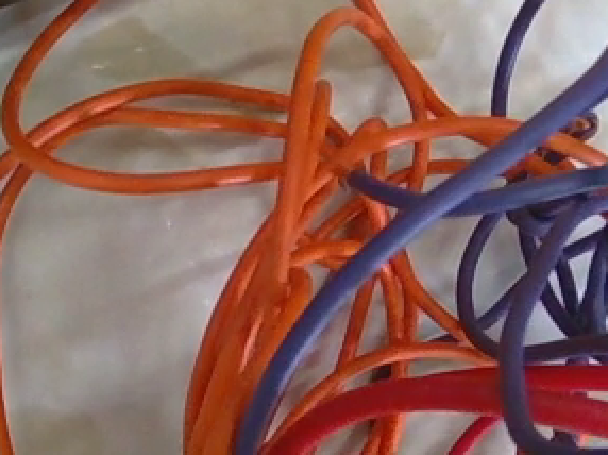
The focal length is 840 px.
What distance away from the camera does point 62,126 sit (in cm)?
9.6

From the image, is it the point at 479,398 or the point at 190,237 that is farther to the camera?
the point at 190,237

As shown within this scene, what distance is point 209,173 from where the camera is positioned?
98mm

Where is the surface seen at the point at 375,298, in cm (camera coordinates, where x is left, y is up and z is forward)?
(-0.9, -0.9, 10.6)

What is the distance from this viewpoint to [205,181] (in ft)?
0.323

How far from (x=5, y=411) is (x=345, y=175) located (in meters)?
0.049

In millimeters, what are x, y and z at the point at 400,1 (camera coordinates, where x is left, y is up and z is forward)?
(-12, 30, 112)

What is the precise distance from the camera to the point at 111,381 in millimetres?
100

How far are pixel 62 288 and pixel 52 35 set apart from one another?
0.030 m

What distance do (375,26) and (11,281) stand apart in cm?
5.4

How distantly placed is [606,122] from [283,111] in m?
0.045

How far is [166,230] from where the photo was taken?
102 mm

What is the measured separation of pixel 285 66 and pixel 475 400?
0.051 meters

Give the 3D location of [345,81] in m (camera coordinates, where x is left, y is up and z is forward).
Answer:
(-0.005, 0.019, 0.109)

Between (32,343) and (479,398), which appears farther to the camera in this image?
(32,343)

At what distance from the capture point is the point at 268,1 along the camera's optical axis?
0.106 m

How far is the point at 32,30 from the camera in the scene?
3.85 inches

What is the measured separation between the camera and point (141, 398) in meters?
0.101

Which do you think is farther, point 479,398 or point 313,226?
point 313,226

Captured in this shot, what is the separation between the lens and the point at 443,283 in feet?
0.366

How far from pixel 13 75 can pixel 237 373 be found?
0.145ft
